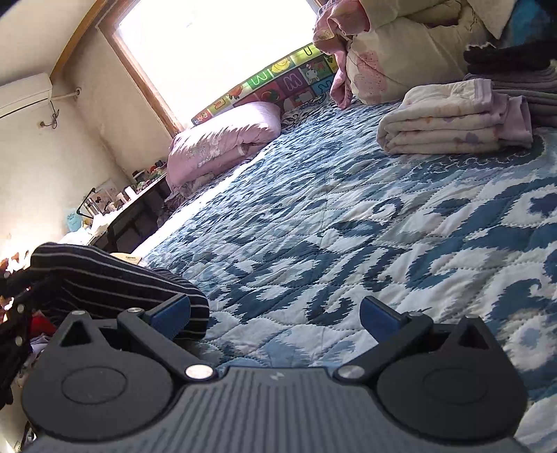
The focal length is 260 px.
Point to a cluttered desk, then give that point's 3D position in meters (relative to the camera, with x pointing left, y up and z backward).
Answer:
[122, 209], at (0.955, 0.161, -1.416)

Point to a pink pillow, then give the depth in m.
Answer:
(223,139), 1.196 m

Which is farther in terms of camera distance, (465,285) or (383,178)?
(383,178)

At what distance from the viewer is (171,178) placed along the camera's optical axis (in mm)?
1311

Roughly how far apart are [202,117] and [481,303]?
1.927 m

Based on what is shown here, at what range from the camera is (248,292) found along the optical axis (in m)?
0.295

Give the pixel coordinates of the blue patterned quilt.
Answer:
(348, 227)

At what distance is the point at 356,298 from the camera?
0.199m

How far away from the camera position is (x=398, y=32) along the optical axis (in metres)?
0.476

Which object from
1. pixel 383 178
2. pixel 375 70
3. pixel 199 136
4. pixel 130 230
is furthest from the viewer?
pixel 130 230

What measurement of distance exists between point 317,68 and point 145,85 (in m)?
1.337

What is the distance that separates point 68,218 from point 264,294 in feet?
6.483

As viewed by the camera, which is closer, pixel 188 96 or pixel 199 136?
pixel 199 136

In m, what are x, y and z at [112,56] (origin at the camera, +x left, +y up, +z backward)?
(1.393, 1.536, -1.493)

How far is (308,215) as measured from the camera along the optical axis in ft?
1.205

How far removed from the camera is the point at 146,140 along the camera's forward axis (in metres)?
1.920

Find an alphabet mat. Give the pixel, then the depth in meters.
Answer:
[279,84], 1.488 meters

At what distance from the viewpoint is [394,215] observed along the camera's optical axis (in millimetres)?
255

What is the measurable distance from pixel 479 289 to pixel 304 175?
417 mm

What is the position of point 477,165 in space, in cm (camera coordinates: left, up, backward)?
(-23.5, 8.2, -22.6)

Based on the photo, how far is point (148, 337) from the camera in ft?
0.225
